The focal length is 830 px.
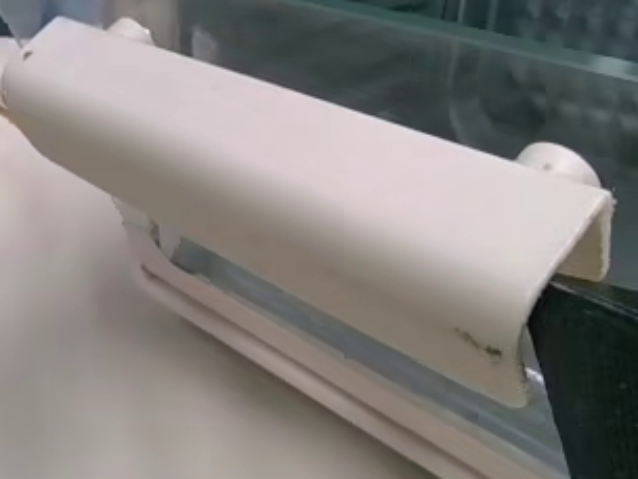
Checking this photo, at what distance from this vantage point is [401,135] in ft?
0.40

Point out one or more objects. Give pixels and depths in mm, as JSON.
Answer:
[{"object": "door handle", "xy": [315, 204], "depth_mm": 117}]

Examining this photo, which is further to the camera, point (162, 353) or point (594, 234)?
point (162, 353)

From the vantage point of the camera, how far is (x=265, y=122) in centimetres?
13.3

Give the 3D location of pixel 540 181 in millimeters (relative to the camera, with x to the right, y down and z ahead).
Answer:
(27, -7, 107)

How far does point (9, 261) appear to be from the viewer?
36.3 centimetres

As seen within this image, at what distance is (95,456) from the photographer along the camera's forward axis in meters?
0.27

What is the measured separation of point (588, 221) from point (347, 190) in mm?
31

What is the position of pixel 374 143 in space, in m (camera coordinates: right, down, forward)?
(0.008, -0.014, 0.122)

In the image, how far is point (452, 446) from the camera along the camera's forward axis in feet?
0.74

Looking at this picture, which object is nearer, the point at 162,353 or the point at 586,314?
the point at 586,314

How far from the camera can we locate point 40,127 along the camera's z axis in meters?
0.16

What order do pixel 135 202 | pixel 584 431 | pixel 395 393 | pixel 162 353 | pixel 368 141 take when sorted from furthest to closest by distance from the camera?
1. pixel 162 353
2. pixel 395 393
3. pixel 135 202
4. pixel 368 141
5. pixel 584 431

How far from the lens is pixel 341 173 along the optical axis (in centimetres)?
11.9

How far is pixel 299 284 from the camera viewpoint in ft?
0.44

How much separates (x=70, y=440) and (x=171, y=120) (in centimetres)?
16.6

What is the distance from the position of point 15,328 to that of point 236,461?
11.6 cm
